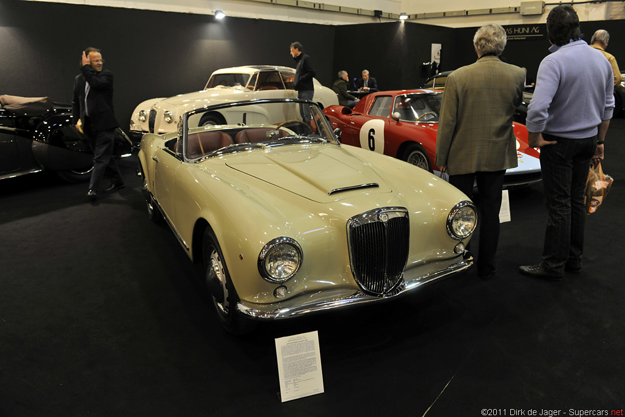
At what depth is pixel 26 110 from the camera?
536 cm

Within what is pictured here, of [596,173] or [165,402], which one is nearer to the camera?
[165,402]

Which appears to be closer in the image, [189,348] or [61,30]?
[189,348]

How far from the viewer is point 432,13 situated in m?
16.2

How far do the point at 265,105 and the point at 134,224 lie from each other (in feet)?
6.47

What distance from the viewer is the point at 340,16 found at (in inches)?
568

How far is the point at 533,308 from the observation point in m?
2.79

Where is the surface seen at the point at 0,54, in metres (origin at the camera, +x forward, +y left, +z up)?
(7.91, 5.63, 2.78)

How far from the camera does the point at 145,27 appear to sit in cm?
962

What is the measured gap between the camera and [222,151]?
3246 millimetres

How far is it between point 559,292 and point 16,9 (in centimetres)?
964

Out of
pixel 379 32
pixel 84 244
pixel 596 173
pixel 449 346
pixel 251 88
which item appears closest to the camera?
pixel 449 346

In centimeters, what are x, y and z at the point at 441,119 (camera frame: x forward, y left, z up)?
(305, -90, 62)

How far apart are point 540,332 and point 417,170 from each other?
1.23 metres

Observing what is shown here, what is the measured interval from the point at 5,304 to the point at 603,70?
4.18 m

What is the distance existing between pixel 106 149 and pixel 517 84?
14.7ft

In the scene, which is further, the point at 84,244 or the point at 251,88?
the point at 251,88

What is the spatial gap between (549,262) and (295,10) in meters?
12.0

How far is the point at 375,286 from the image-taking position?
7.61 ft

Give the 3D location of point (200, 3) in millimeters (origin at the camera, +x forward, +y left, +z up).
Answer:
(10812, 2764, 5046)

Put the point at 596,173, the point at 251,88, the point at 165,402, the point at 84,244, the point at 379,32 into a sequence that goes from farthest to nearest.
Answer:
the point at 379,32 → the point at 251,88 → the point at 84,244 → the point at 596,173 → the point at 165,402

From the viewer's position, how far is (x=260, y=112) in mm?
3545

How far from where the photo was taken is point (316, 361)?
2.13 meters
